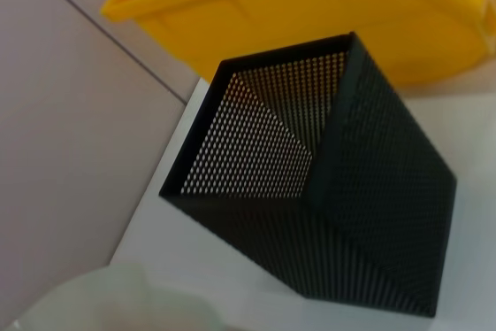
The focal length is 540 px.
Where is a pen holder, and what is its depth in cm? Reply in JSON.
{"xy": [309, 189], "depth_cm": 16.9}
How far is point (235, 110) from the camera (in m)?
0.242
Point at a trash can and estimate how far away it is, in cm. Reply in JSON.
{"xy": [354, 3], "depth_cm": 26.4}
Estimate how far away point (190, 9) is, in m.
0.305
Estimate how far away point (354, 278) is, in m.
0.220
